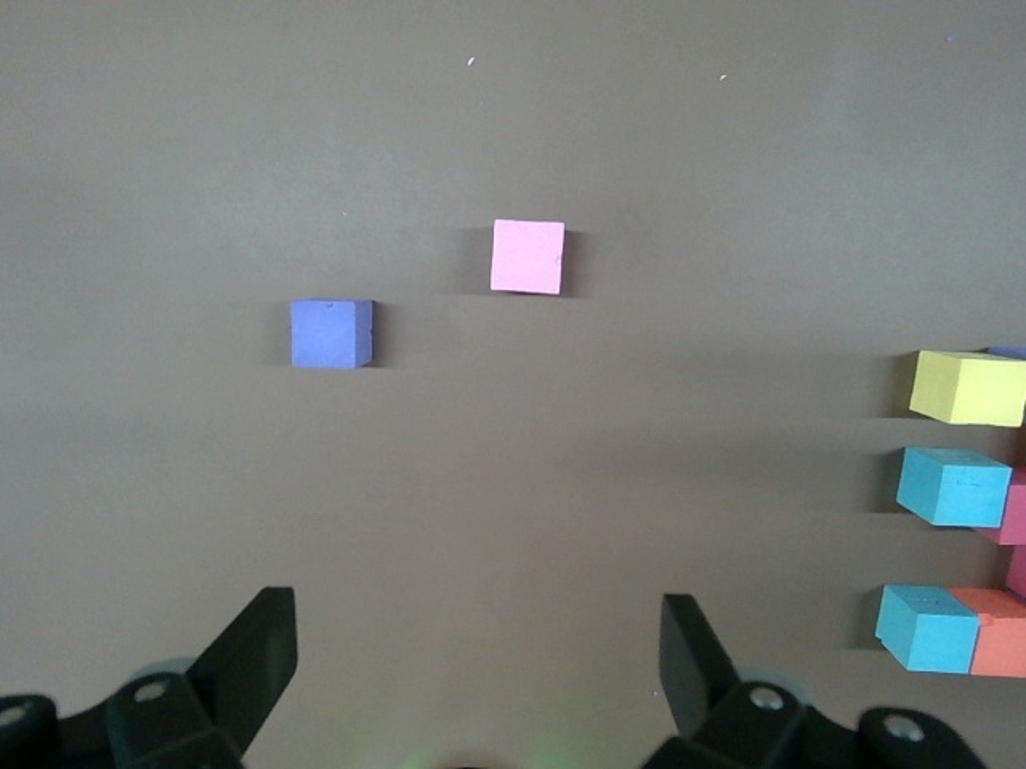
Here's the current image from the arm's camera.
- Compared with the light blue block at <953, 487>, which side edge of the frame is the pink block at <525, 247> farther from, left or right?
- Right
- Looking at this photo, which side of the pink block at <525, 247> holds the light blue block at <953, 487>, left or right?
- Right
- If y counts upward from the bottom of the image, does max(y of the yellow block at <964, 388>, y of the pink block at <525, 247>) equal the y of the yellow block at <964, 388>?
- No
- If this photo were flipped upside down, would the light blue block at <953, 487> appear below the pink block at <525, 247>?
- No
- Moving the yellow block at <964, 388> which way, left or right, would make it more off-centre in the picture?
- Right
